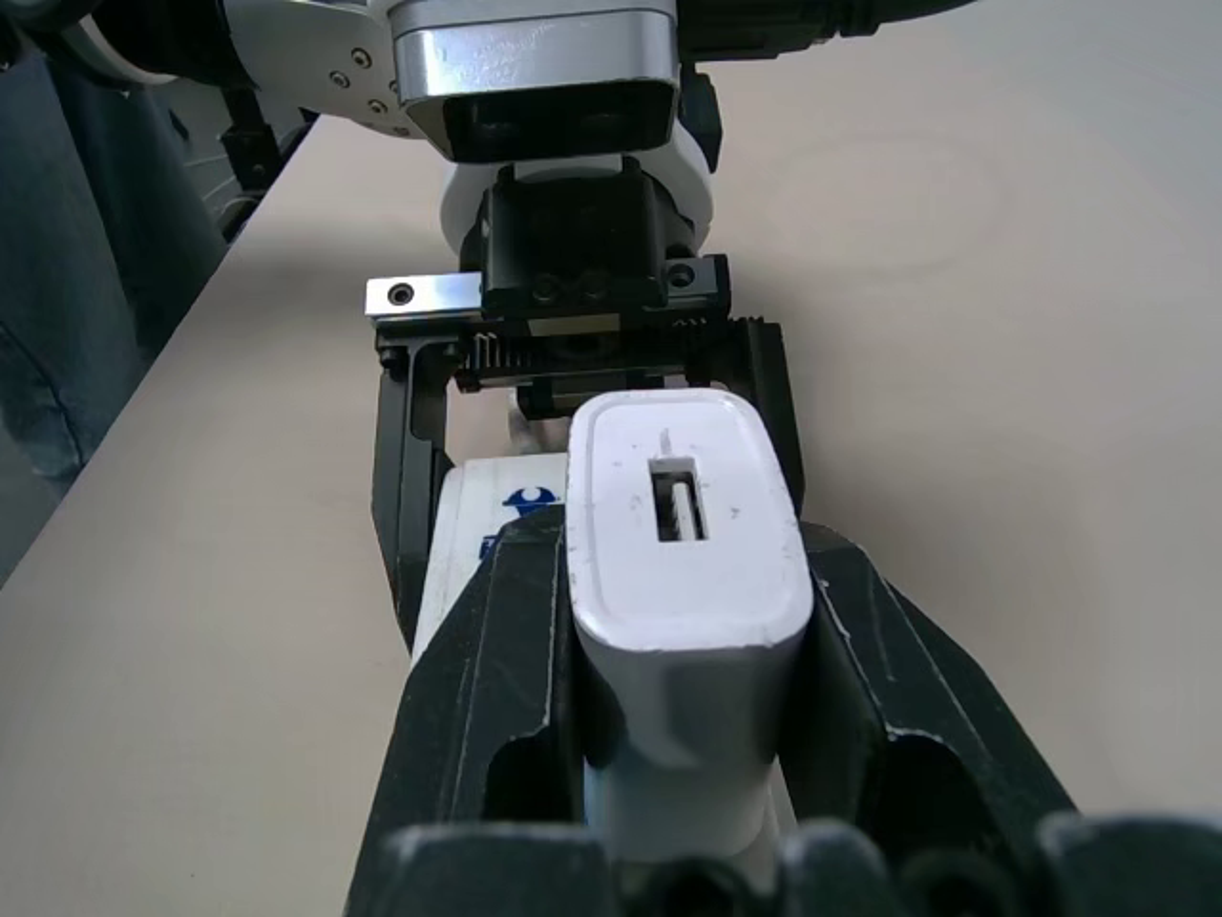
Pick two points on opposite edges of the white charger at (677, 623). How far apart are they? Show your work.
True span ~ 2.1 cm
Endpoints: (578, 632), (810, 613)
Span in the image = sqrt((810 - 578)**2 + (632 - 613)**2) = 233 px
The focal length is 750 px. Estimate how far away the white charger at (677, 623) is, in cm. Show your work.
Depth = focal length * true span / span in the image = 750 * 2.1 / 233 = 6.8 cm
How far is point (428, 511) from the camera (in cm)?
13.8
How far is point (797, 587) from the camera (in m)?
0.069
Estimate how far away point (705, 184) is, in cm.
17.2
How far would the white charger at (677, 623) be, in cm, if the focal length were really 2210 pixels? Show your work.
Depth = focal length * true span / span in the image = 2210 * 2.1 / 233 = 19.9 cm
